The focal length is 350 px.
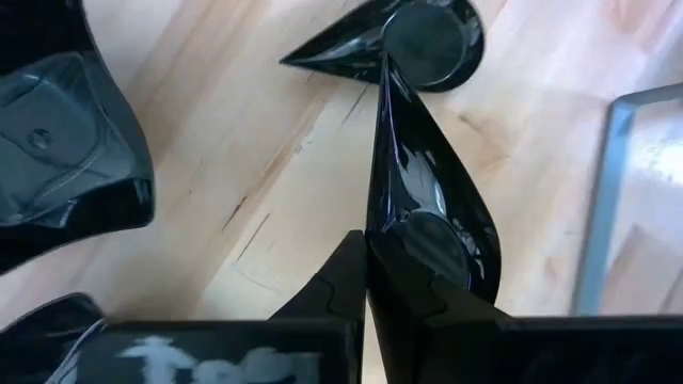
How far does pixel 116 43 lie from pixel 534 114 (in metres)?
0.197

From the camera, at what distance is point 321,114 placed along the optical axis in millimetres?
161

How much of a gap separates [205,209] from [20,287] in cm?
7.9

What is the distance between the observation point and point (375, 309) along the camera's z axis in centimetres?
9.3

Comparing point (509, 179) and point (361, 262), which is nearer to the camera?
point (361, 262)

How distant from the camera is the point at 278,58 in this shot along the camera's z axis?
6.16 inches

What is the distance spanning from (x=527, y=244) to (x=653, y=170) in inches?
3.54

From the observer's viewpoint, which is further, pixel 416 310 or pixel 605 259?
pixel 605 259

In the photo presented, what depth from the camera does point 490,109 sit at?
172 mm

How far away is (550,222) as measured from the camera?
0.182 meters

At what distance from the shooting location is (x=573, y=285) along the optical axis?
0.615 feet

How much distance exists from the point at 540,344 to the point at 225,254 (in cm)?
14.4

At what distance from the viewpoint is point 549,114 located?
0.178 metres

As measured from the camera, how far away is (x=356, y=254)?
86 millimetres

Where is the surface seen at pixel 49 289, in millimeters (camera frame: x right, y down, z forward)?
(-122, 41, 144)

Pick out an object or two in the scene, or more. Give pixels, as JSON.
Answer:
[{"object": "shiny black leaf-shaped plate", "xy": [422, 218]}]

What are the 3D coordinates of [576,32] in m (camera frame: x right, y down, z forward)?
(0.124, -0.083, 0.179)

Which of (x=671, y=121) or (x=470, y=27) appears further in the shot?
(x=671, y=121)
